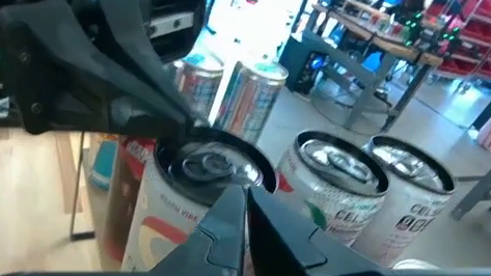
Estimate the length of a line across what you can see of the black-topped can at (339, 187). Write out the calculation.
Actual span ≈ 5.2 cm
Opposite edges: (287, 150), (374, 212)
Span in pixels = sqrt((374 - 287)^2 + (212 - 150)^2) = 107 px
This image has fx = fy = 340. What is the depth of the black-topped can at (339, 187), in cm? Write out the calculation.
Distance from the camera = focal length * actual span / span in pixels = 340 * 5.2 / 107 = 16.5 cm
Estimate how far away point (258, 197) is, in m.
0.093
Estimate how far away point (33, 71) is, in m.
0.142
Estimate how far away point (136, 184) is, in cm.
21.5
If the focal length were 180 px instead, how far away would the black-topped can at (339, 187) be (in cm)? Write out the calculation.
Distance from the camera = focal length * actual span / span in pixels = 180 * 5.2 / 107 = 8.7 cm
